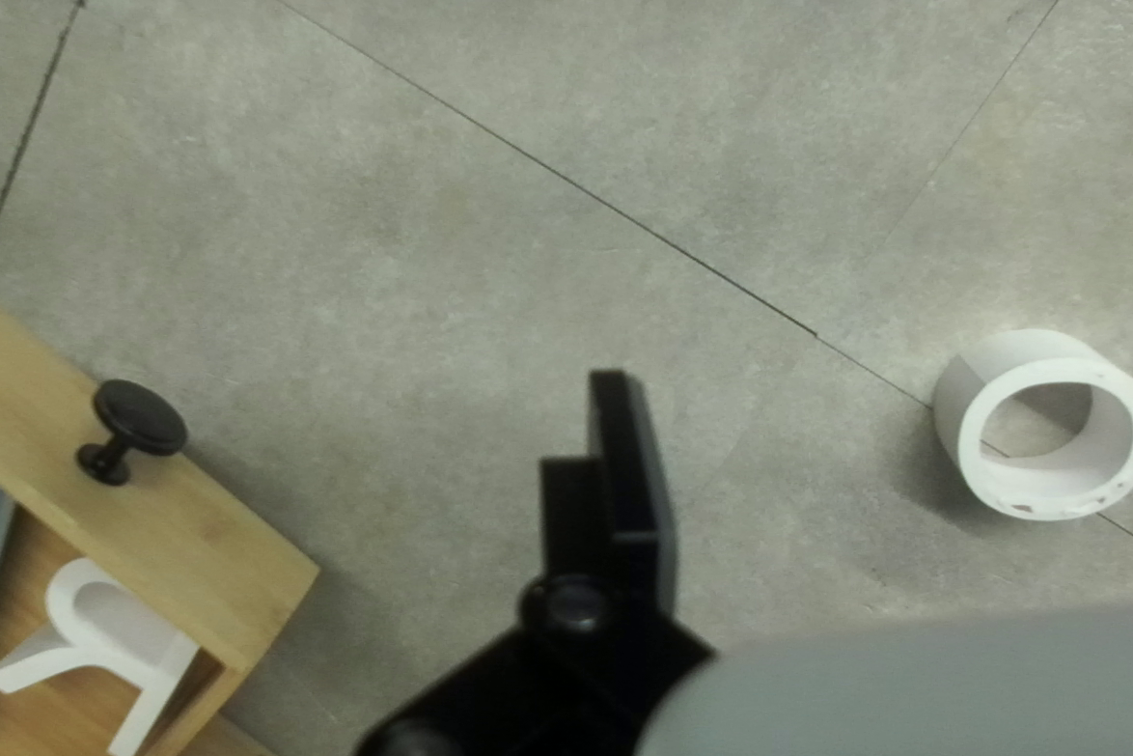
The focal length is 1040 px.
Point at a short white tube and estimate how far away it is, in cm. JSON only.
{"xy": [1083, 493], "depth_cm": 39.6}
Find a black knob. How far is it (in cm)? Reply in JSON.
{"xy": [139, 418], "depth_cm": 32.6}
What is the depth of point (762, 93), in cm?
37.2
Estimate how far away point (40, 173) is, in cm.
41.7
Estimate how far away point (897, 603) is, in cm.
42.9
